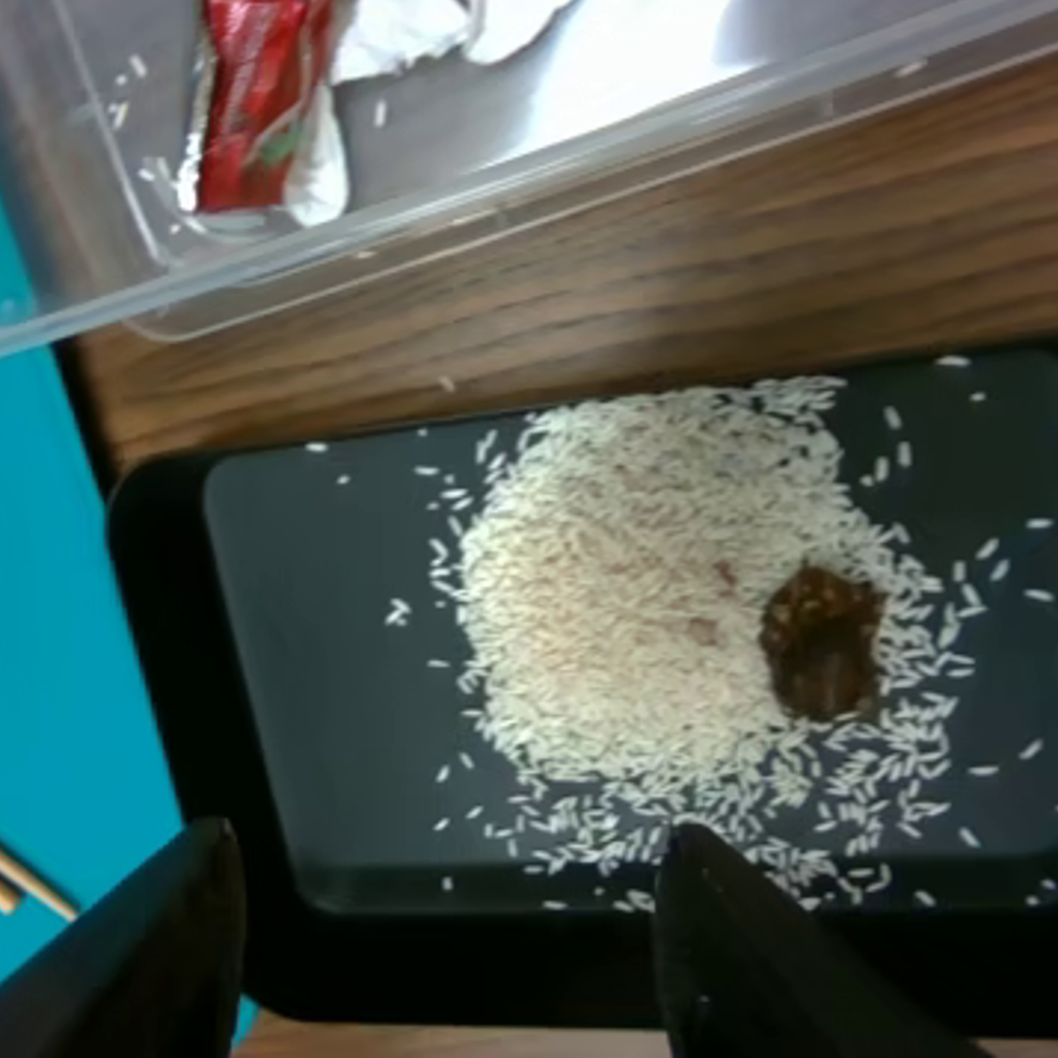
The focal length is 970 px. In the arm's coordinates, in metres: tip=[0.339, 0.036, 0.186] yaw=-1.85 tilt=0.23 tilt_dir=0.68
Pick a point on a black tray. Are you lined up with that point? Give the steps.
Black tray: pixel (265, 552)
Going straight down, the gripper lands at: (576, 455)
Offset right in the image ~ -0.096 m
Offset up in the image ~ -0.037 m
Image right, in the arm's axes = (cos(yaw), sin(yaw)) = (cos(-1.85), sin(-1.85)) = (-0.276, -0.961)
Image up, in the arm's axes = (-sin(yaw), cos(yaw)) = (0.961, -0.276)
Move = offset right * image right + offset up * image up = -0.096 * (-0.276, -0.961) + (-0.037) * (0.961, -0.276) = (-0.009, 0.102) m
Target = tip + move = (0.339, 0.036) + (-0.009, 0.102) = (0.330, 0.138) m
Length of the move = sqrt((-0.009)**2 + 0.102**2) = 0.102 m
Lined up (within 0.02 m)? 0.102 >= 0.02, so no
